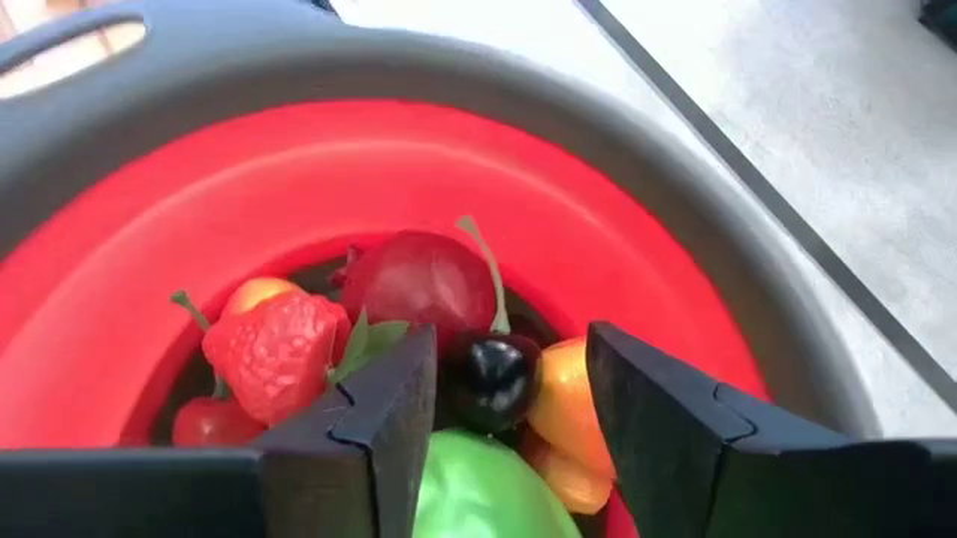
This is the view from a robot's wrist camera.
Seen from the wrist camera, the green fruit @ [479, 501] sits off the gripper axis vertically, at two centimetres down.
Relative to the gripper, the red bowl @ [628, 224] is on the right.
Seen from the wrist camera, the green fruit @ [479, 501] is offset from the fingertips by one centimetre to the left.
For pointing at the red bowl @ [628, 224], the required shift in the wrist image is up.
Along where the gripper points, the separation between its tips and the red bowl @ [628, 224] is three centimetres.
